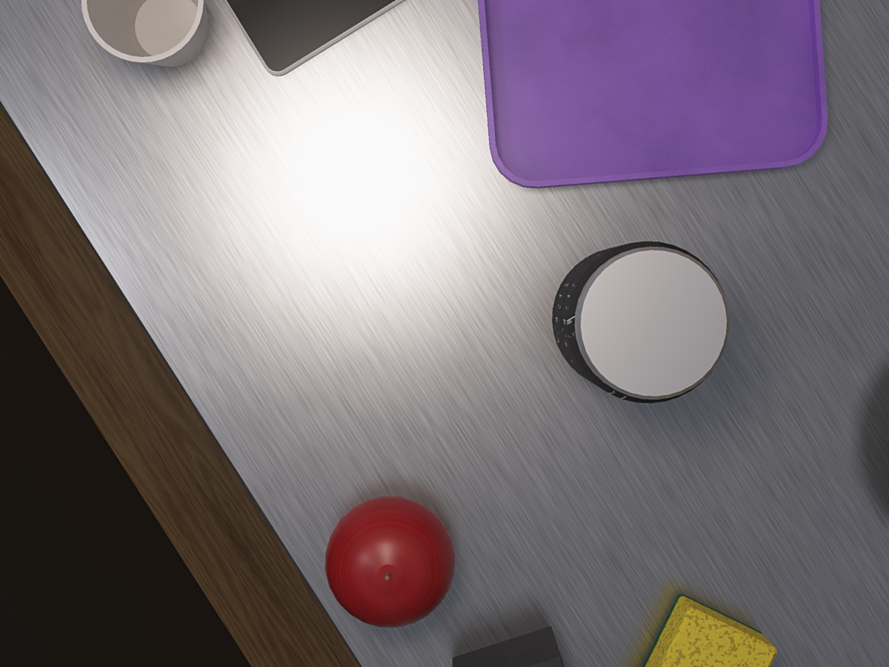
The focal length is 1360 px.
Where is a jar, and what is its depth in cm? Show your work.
Position in the image: (641, 321)
Opposite edges: (597, 385), (687, 251)
Size in the image = √((687 - 597)² + (385 - 251)²) = 161 px
Physical size ≈ 8.8 cm
Distance = focal length × physical size / size in the image = 1360 × 8.8 / 161 = 74.3 cm
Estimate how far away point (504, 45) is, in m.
0.847
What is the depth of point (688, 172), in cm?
83.8
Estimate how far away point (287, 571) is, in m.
1.743
